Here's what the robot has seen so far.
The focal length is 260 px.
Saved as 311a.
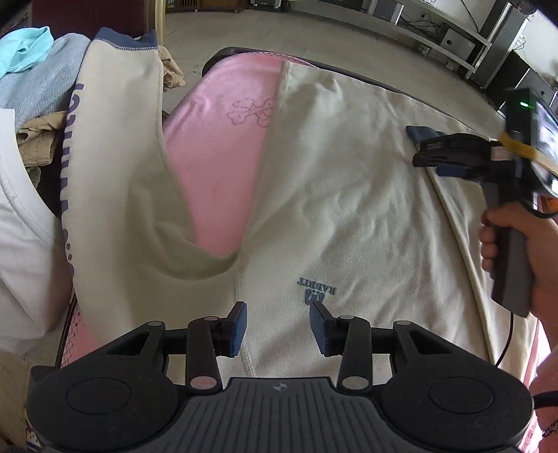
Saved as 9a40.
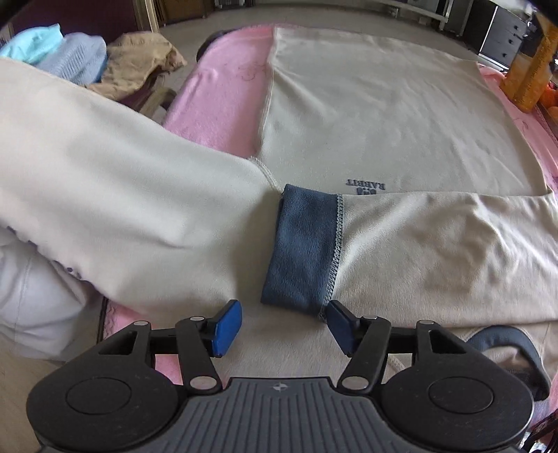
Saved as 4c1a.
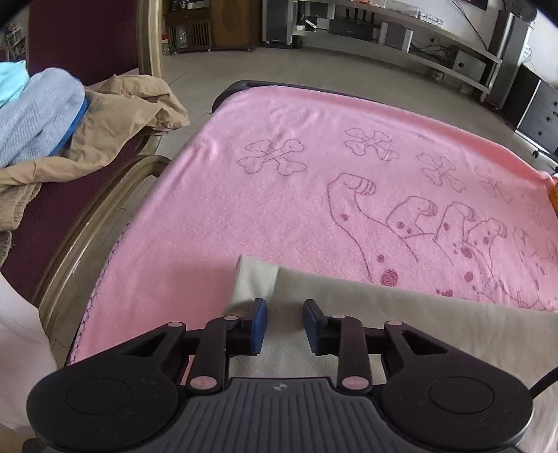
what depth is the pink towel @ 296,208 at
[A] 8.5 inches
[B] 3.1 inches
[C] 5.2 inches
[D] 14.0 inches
[A] 8.5 inches
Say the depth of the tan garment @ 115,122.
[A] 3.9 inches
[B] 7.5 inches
[B] 7.5 inches
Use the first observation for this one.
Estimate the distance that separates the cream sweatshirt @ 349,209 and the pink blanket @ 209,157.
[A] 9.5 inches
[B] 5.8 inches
[B] 5.8 inches
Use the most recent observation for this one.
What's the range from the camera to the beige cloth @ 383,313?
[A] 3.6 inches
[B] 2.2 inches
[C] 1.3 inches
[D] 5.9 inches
[D] 5.9 inches
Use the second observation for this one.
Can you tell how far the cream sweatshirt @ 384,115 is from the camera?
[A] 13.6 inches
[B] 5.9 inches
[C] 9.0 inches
[C] 9.0 inches
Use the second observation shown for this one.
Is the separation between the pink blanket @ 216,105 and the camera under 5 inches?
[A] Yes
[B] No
[B] No
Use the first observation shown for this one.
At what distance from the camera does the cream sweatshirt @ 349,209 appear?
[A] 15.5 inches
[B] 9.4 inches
[B] 9.4 inches
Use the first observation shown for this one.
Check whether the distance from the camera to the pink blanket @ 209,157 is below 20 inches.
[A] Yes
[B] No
[A] Yes
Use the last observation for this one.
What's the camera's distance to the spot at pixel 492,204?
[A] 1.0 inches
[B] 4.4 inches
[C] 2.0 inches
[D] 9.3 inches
[D] 9.3 inches
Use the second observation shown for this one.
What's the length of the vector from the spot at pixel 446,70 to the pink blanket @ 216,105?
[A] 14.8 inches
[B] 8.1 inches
[A] 14.8 inches
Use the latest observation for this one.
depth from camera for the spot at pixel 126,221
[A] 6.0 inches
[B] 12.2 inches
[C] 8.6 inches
[C] 8.6 inches
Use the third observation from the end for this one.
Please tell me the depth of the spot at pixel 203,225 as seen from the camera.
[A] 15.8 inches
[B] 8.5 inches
[B] 8.5 inches
